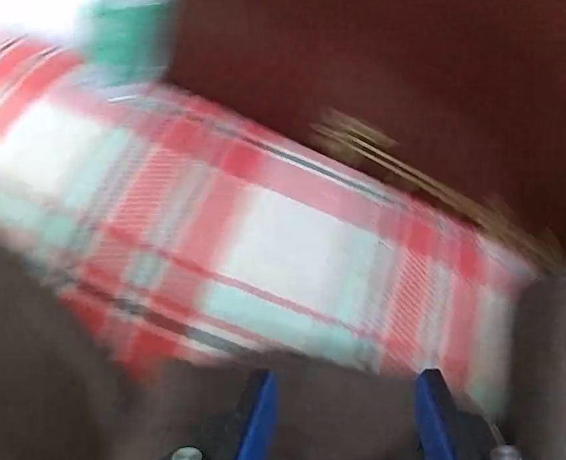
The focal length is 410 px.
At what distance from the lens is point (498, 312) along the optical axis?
29.8 cm

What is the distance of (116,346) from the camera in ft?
0.726

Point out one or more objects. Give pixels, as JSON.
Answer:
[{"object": "green-labelled bottle", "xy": [124, 29]}]

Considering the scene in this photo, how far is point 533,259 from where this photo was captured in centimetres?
33.2

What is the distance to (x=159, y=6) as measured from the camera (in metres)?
0.279

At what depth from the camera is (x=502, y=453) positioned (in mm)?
63

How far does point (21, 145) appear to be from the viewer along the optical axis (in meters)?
0.275
